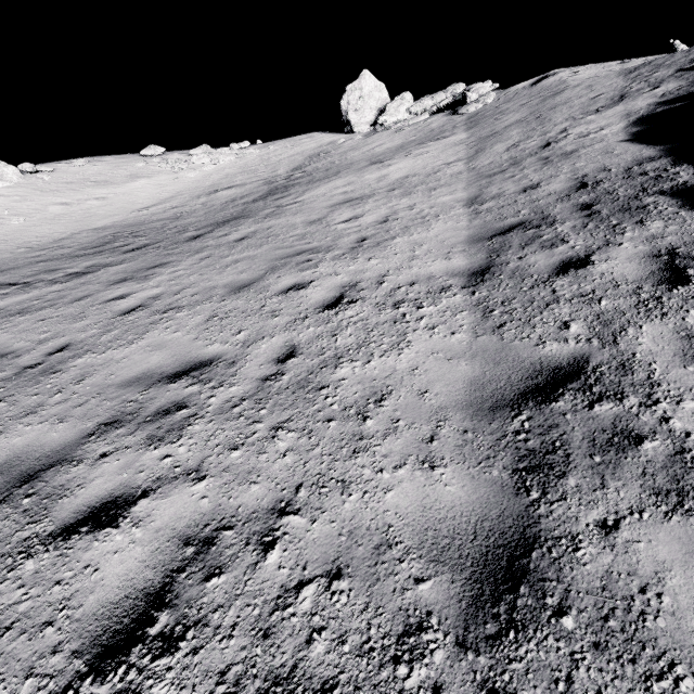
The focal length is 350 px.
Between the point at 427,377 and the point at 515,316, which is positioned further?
the point at 515,316

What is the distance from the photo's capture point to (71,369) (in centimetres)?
498

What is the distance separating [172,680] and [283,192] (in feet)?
49.0

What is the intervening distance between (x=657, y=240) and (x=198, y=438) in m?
6.13

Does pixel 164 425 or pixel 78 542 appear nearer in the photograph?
pixel 78 542

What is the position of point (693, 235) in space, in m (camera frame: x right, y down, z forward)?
(4.46, -1.43, 4.46)

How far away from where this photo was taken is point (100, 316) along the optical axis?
21.6 feet

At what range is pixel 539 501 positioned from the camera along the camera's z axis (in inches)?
90.4

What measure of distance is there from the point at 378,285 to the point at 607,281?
2.95 metres

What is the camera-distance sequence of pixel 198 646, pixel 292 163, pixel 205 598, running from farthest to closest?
pixel 292 163 > pixel 205 598 > pixel 198 646

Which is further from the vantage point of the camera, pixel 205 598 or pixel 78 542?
pixel 78 542

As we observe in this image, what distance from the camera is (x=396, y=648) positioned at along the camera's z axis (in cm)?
180

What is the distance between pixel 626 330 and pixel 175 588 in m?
4.39

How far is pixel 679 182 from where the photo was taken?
5.85m

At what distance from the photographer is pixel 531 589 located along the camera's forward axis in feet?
6.25

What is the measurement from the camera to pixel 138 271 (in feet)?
28.8

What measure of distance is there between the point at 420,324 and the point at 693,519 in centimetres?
291

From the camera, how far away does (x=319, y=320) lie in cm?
492

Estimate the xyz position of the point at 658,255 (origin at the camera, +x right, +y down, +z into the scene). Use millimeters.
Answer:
(3875, -1139, 4312)

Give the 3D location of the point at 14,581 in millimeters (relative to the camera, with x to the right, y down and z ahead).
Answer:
(-2314, 1635, 2416)

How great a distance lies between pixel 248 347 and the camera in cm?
464

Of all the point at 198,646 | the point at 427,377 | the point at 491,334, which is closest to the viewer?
the point at 198,646

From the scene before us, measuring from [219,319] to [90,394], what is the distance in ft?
6.38
